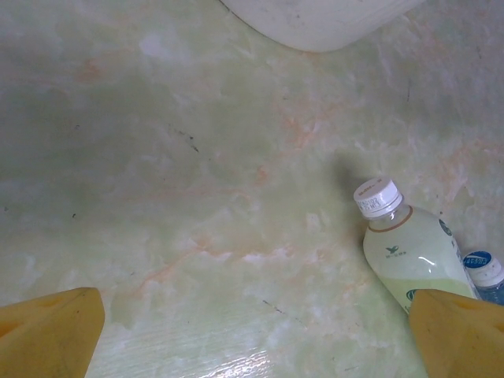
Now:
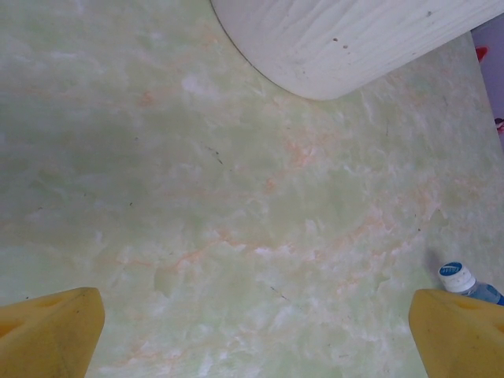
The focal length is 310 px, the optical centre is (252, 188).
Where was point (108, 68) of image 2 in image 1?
[29, 27]
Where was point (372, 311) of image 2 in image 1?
[383, 313]
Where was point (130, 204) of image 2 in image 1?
[73, 215]
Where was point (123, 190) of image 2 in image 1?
[62, 197]
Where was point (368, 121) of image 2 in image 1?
[386, 84]
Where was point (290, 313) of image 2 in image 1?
[286, 328]
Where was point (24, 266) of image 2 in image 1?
out of view
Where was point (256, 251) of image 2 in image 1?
[244, 259]
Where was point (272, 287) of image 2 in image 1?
[264, 301]
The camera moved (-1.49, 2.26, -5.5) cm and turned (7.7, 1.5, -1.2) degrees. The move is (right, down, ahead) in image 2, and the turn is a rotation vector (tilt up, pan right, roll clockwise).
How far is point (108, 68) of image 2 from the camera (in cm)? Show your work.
In image 1: (29, 27)
Lens distortion: small
Without the rotation = (29, 27) rotated by (-7.7, -1.5, 1.2) degrees = (33, 70)
Disparity in x = 33 - 108 = -75 px
Pixels from centre = 33 - 252 = -219 px
Depth = (focal length · move right - pixels from centre · move ahead) / disparity = (310 · (-1.49) - (-219) · (-5.5)) / (-75) = (-461.9 - 1204.5) / (-75) = -1666.4 / (-75) = 22.2 cm
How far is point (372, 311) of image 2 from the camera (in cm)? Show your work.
In image 1: (383, 313)
Lens distortion: small
Without the rotation = (383, 313) rotated by (-7.7, -1.5, 1.2) degrees = (379, 366)
Disparity in y = 366 - 311 = 55 px
Pixels from centre = 366 - 188 = 178 px
Depth = (focal length · move down - pixels from centre · move ahead) / disparity = (310 · 2.26 - 178 · (-5.5)) / 55 = (700.6 - (-979)) / 55 = 1679.6 / 55 = 30.5 cm
